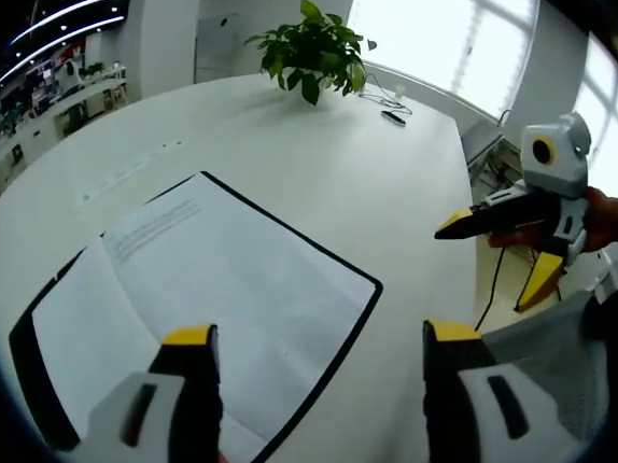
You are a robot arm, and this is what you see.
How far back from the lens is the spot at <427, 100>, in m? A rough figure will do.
It's about 1.68 metres away.
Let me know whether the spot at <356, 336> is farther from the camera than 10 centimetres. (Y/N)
Y
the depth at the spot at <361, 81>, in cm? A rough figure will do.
The spot at <361, 81> sits about 65 centimetres away.
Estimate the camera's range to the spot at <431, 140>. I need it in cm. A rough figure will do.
Roughly 69 centimetres from the viewpoint.
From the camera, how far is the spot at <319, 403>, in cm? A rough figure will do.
15 centimetres, roughly.
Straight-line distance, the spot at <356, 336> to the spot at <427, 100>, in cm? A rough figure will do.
They're about 226 centimetres apart.
